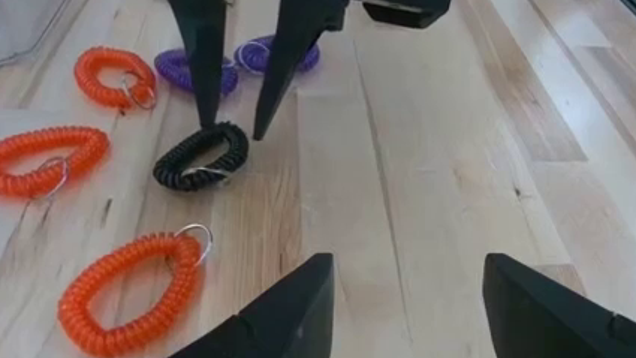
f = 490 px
Input: Between point <277, 234> and the red keychains at <41, 162>, what's the distance? A rough figure will do.
Output: 0.13 m
Input: How far into the scene is point <277, 234>, counting from the camera? A rough figure will do.
Output: 0.25 m
Input: What's the spatial distance between point <232, 351> and point <442, 93>? A rough figure will do.
Output: 0.30 m
Input: How much further away from here is point <139, 92> than the red keychains at <41, 162>? A rough figure will do.
Output: 0.04 m
Input: How far is point <225, 167> to point <139, 92>? A rough figure will do.
Output: 0.09 m
Input: depth from camera for point <151, 32>
A rough figure will do.
Output: 0.37 m
Input: Let me check the distance from point <151, 32> to point <39, 84>. A rough figure will do.
Output: 0.09 m
Input: Compute the depth of point <442, 93> in camera coordinates. A rough figure will do.
Output: 0.34 m
